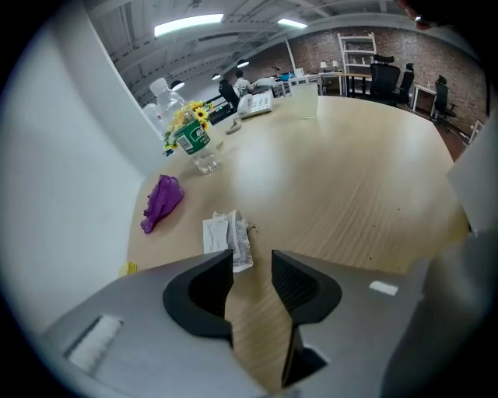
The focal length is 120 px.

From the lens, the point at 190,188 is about 27 centimeters away.
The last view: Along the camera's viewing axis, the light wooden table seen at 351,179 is 14 centimeters out.
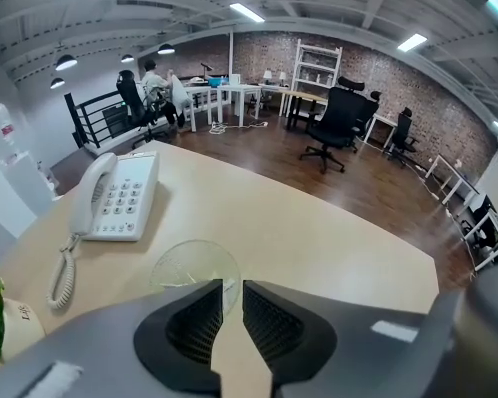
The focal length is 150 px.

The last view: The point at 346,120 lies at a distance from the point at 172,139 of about 268 centimeters.
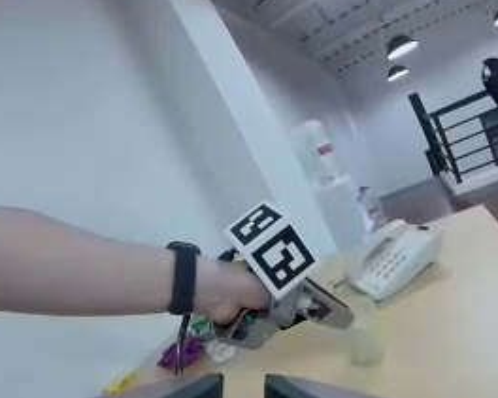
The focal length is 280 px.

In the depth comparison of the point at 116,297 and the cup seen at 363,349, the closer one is the point at 116,297.
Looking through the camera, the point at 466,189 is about 271 centimeters away.
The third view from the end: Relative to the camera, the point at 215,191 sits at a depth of 23 centimeters.
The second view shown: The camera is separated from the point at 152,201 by 28 centimeters.
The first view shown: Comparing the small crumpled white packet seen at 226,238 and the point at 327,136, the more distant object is the point at 327,136.
